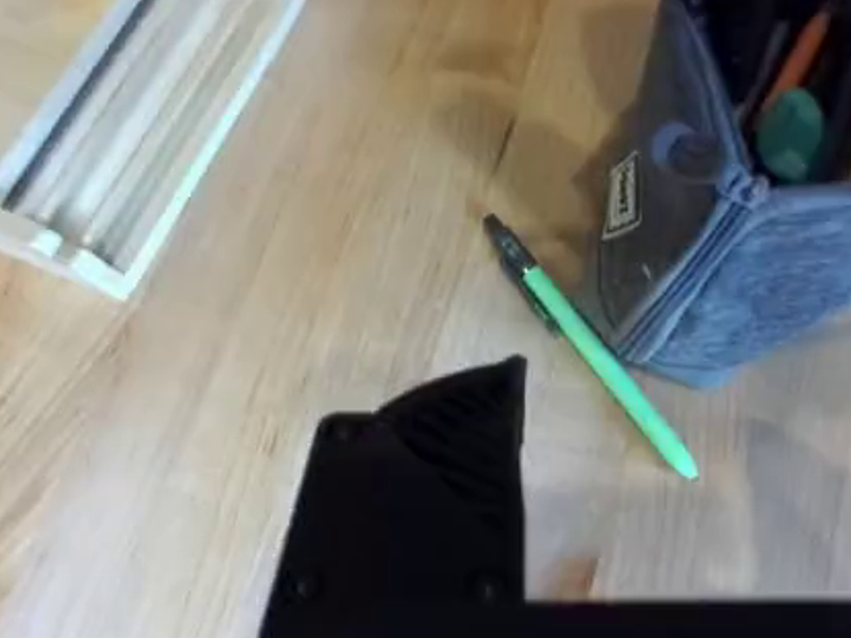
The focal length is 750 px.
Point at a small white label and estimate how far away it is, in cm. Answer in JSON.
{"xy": [614, 230], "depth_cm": 30.4}
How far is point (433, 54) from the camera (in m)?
0.38
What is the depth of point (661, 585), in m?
0.30
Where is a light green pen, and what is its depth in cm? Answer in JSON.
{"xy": [546, 298], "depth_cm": 33.0}
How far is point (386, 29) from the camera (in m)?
0.38
